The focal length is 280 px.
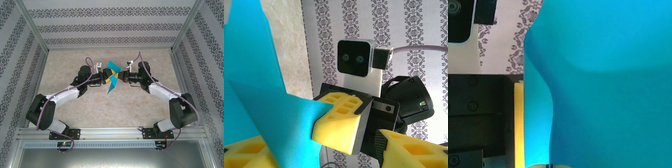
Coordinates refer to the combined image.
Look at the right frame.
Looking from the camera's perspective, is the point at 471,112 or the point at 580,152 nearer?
the point at 580,152

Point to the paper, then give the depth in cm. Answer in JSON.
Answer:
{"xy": [663, 42], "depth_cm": 14.3}

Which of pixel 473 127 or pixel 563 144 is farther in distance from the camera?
pixel 473 127

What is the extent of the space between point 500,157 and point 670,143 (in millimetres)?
102

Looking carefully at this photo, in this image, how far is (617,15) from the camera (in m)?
0.15

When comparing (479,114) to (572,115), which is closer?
(572,115)

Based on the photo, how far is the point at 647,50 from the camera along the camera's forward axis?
144 millimetres

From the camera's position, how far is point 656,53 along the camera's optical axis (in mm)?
142

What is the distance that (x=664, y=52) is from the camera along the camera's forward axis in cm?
14.2

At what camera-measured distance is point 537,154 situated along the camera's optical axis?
136mm

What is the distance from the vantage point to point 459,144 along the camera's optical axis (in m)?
0.16

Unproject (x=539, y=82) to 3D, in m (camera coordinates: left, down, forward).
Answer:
(0.011, -0.001, 0.150)

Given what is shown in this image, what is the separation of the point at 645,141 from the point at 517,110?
6.7 cm

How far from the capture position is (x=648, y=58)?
0.14 metres

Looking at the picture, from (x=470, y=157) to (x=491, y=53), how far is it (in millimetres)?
580

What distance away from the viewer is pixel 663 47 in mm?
142

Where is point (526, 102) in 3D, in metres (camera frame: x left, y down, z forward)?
(0.017, 0.009, 0.147)

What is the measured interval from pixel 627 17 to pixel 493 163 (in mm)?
119
